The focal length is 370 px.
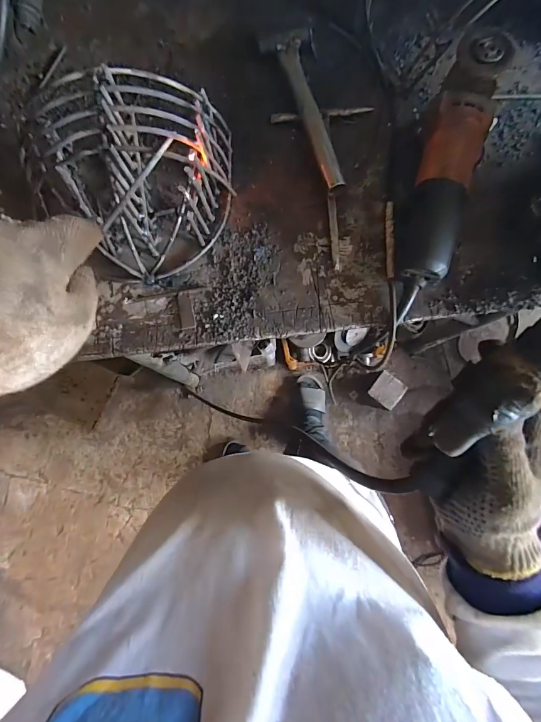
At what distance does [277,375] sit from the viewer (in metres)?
1.315

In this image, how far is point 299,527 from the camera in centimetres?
29.2

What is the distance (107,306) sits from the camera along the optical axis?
1.444ft

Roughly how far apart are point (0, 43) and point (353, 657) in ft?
2.158

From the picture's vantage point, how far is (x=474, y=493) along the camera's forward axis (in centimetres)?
25.7

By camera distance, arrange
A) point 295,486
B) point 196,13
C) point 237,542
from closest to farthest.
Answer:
point 237,542
point 295,486
point 196,13

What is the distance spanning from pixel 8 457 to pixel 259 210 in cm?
128.3

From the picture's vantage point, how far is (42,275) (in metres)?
0.189

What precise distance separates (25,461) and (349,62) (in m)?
1.423

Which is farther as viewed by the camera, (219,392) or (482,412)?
(219,392)

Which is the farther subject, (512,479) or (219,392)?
(219,392)

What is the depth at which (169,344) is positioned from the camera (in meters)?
0.433

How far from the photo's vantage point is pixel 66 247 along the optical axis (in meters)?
0.213

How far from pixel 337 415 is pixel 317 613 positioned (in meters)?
1.072

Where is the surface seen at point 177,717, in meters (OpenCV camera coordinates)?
(-0.043, 0.165, 0.171)

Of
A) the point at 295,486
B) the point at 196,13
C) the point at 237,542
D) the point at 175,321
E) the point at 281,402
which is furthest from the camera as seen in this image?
the point at 281,402

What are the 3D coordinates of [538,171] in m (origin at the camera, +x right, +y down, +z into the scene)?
(0.336, -0.238, 0.462)

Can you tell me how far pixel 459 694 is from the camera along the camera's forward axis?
190 millimetres

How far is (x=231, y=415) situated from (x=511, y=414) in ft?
3.734

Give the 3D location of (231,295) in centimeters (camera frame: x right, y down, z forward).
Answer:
(-4.7, -8.0, 44.8)

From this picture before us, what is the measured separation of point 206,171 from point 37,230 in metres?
0.264

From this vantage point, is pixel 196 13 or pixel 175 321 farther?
pixel 196 13

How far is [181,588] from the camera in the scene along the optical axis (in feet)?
0.816
